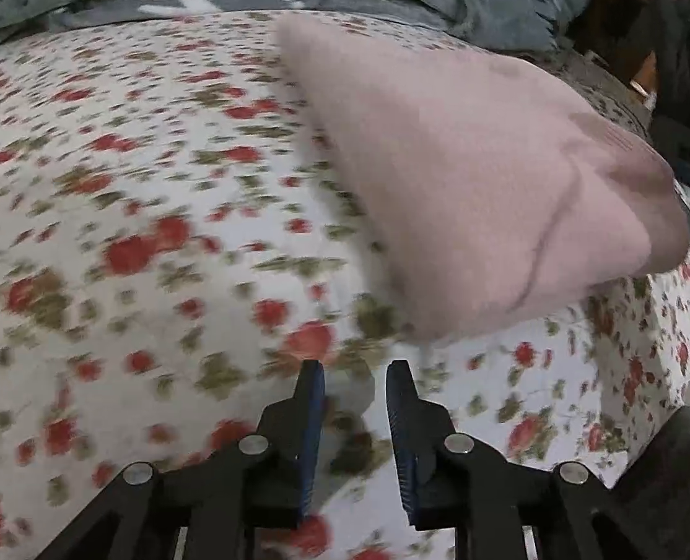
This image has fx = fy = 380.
depth from camera for the floral bedsheet at column 82, row 229
In centimetres, please.
Answer:
I'd estimate 14.1 cm.
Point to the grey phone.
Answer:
I'd need a view that shows the grey phone, and this one doesn't.
Measure how far the point at column 168, row 299 and the point at column 591, row 409 are from each other. In centimetres, please.
Answer:
About 23.0 cm apart.
